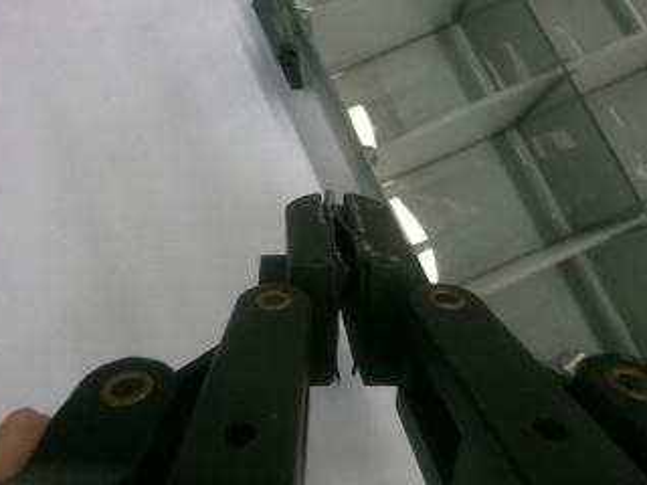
### Need depth of the box wall at (528, 130) from the camera. [millimeters] Format: JSON
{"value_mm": 161}

### Depth comparison between the spot at (468, 57) and the spot at (368, 342): which is farther? Format: JSON
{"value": "spot at (468, 57)"}

### Compute the depth of the spot at (637, 330) in camera coordinates. [millimeters] Format: JSON
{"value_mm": 152}

### whether the spot at (241, 399) is farther from the viewer than the spot at (583, 348)
Format: JSON
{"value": false}

### Range to the spot at (140, 338)? [millimeters] Format: JSON
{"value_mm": 166}

### How far does the spot at (563, 263) lie from the point of view of this shot? [millimeters] Format: JSON
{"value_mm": 165}

